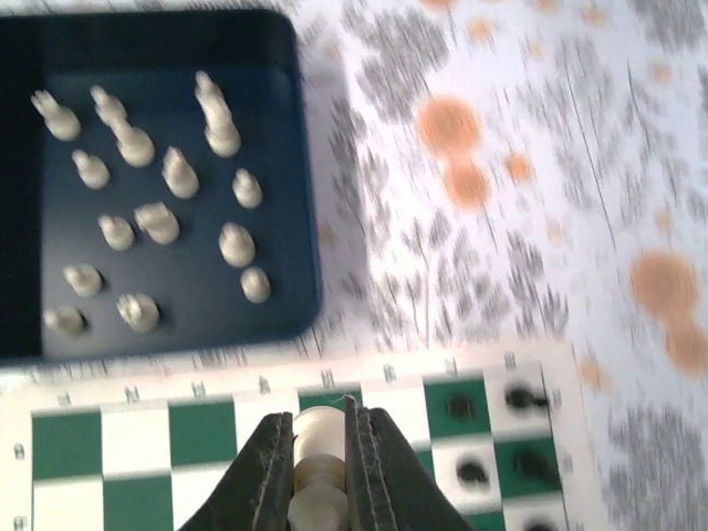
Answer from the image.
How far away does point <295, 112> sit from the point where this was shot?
0.303 metres
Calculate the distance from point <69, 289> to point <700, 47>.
0.459 metres
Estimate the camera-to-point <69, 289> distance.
0.264 metres
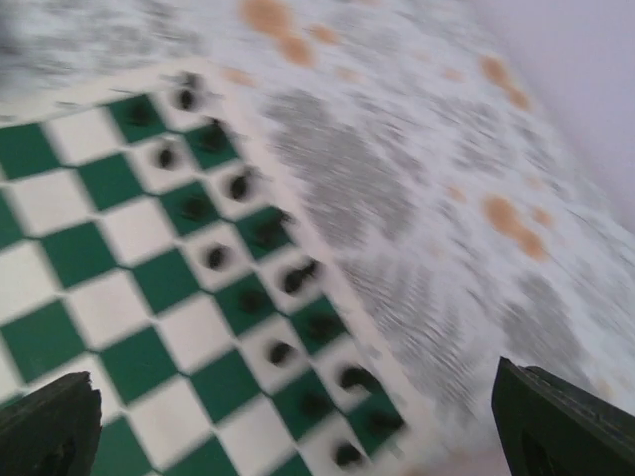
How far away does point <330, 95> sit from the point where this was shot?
0.374 metres
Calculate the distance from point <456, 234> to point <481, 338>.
0.089 metres
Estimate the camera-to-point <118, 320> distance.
0.244 metres
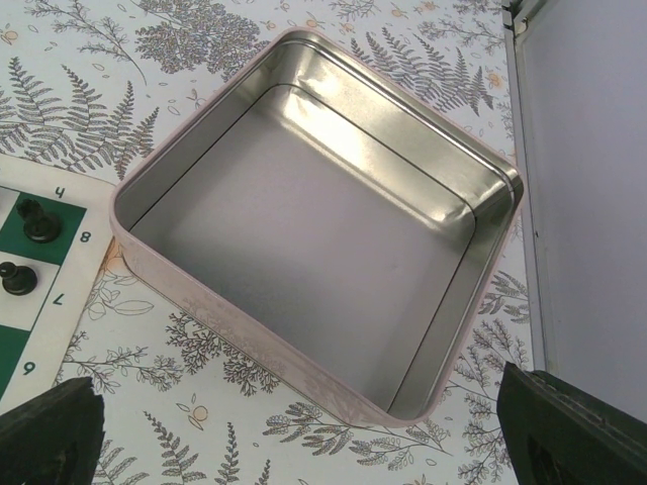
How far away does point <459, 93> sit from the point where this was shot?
0.378 metres
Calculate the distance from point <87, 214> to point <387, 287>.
0.189 metres
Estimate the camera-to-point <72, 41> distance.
0.288 metres
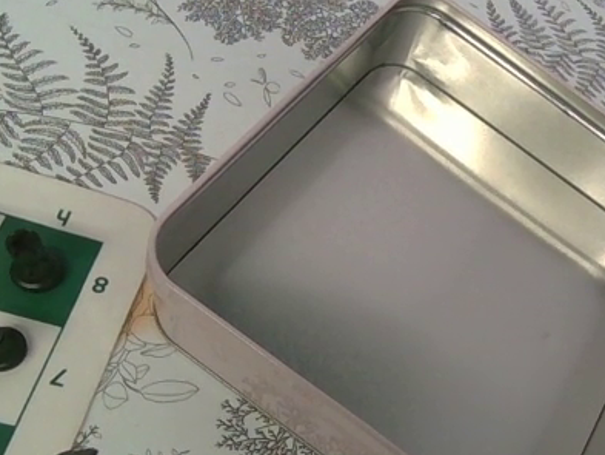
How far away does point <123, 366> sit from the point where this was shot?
0.258 metres
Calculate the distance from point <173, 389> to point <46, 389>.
0.043 metres
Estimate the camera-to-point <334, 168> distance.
0.312 metres
